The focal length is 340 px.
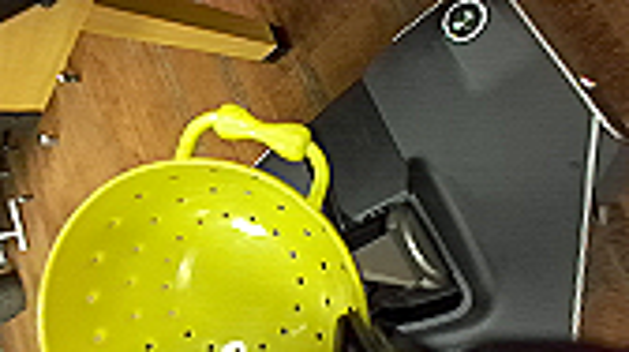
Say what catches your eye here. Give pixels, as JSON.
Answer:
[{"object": "looped handle", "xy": [260, 132]}]

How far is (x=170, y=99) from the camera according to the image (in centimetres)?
144.7

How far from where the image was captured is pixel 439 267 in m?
0.447

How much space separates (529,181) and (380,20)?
0.571m

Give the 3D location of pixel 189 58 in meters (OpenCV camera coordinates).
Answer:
(-0.484, -0.461, 1.318)

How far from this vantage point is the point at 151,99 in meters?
1.546

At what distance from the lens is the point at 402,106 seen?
526mm

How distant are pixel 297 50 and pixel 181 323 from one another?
37.09 inches

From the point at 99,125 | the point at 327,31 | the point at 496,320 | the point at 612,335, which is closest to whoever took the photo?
the point at 496,320

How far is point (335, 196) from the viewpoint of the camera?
65.8 cm

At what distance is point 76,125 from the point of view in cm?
213.2

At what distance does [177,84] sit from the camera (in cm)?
139.4

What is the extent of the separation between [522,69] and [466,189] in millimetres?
166

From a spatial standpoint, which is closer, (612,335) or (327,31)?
(612,335)

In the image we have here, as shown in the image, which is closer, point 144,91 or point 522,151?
point 522,151

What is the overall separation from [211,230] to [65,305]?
58 mm

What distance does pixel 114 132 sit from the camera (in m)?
1.837

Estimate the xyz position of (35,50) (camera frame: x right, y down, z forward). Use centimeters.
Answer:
(-31.6, -14.3, 38.3)
